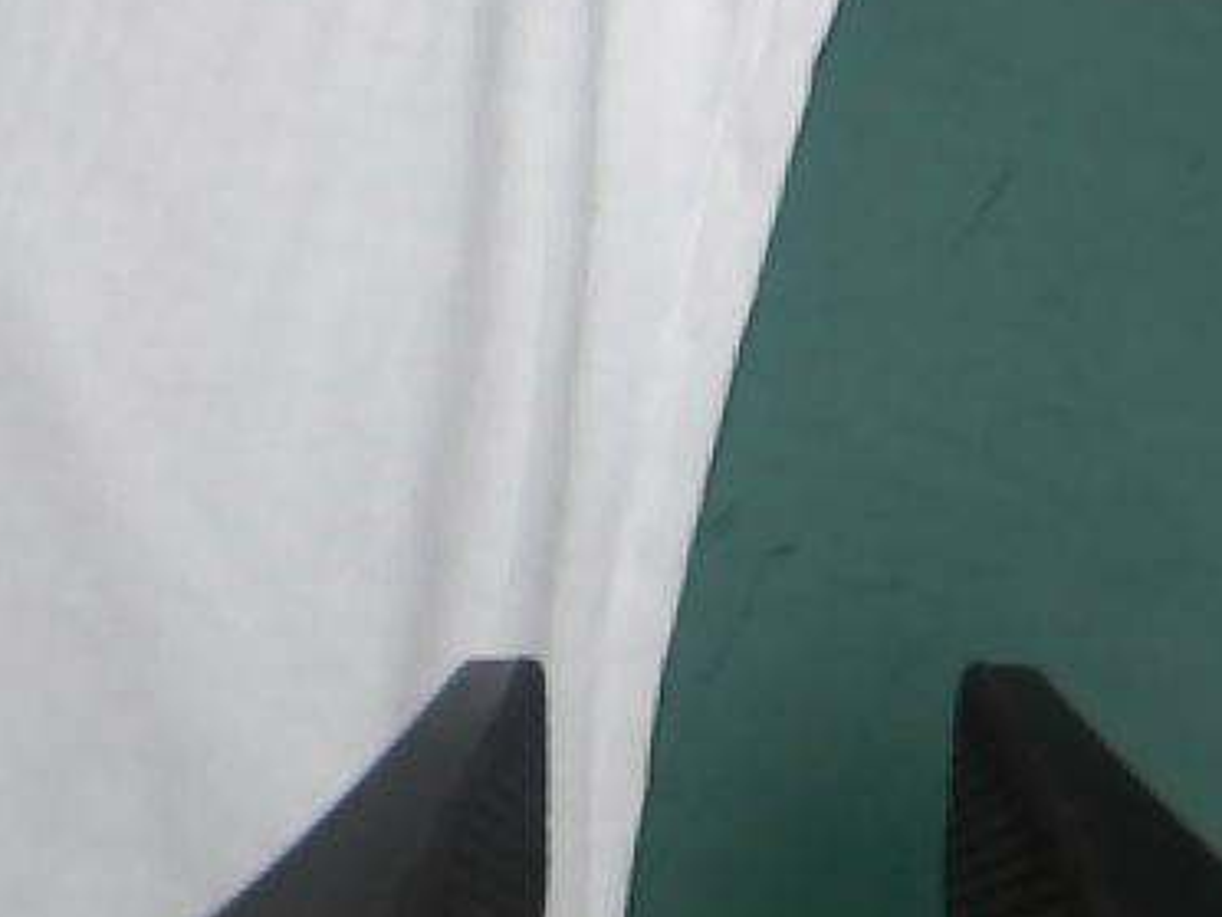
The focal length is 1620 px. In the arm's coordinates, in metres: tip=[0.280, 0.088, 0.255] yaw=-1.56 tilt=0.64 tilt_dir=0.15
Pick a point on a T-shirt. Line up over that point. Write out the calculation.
T-shirt: pixel (175, 231)
Spot straight below the gripper: (827, 790)
Gap right in the image ≈ -0.128 m
Gap up in the image ≈ 0.103 m
Image right, in the arm's axes = (cos(yaw), sin(yaw)) = (cos(-1.56), sin(-1.56)) = (0.011, -1.000)
Image up, in the arm's axes = (-sin(yaw), cos(yaw)) = (1.000, 0.011)
Move = gap right * image right + gap up * image up = -0.128 * (0.011, -1.000) + 0.103 * (1.000, 0.011) = (0.102, 0.129) m
Goal = tip + move = (0.280, 0.088) + (0.102, 0.129) = (0.382, 0.217) m
Distance to move = sqrt(0.102^2 + 0.129^2) = 0.164 m
Already lined up (within 0.02 m)? 0.164 >= 0.02, so no
